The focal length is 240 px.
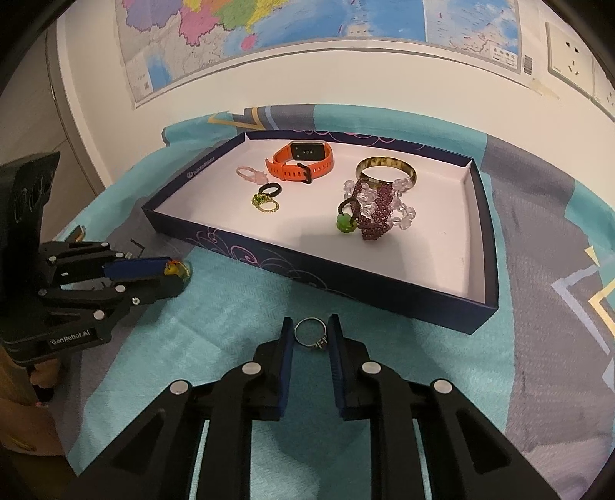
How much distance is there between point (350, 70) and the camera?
0.25 meters

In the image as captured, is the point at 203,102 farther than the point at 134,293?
Yes

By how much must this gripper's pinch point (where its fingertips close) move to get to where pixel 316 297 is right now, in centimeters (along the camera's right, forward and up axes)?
(0.3, 1.4, 1.7)

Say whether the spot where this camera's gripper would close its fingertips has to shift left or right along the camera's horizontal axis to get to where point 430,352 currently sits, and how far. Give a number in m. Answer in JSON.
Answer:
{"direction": "right", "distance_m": 0.065}

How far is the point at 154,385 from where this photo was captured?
0.368 ft

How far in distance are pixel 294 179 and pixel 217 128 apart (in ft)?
1.01

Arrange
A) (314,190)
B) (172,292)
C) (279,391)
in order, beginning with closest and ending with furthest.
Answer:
(279,391) → (172,292) → (314,190)

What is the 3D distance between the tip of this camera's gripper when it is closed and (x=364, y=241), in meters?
0.08

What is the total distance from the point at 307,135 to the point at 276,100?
0.498 feet

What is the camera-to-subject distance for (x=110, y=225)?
24.3cm

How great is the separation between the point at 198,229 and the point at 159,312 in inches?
2.74

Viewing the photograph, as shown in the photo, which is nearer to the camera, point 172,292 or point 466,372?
point 466,372

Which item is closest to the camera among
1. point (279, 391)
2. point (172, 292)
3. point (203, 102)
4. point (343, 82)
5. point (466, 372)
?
point (279, 391)

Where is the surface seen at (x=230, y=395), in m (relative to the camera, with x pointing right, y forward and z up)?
(-0.025, 0.064, -0.041)

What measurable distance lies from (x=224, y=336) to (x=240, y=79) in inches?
16.89

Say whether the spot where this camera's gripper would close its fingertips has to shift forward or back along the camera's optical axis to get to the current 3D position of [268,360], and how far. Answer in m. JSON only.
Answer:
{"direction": "back", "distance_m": 0.042}

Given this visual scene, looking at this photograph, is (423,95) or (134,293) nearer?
(134,293)

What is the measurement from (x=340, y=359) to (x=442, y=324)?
70 mm

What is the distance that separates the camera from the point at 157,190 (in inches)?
10.88

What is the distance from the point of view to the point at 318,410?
10.1cm

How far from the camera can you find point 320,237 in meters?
0.17

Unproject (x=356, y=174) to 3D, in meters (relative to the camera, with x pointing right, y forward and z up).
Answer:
(0.047, 0.222, 0.092)

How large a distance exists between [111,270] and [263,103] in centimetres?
36.5

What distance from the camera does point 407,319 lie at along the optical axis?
125mm

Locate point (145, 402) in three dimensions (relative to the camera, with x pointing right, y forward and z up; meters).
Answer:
(-0.105, 0.104, -0.087)

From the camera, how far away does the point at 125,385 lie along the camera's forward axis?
0.363 ft

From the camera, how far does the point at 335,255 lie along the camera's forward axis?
0.16 metres
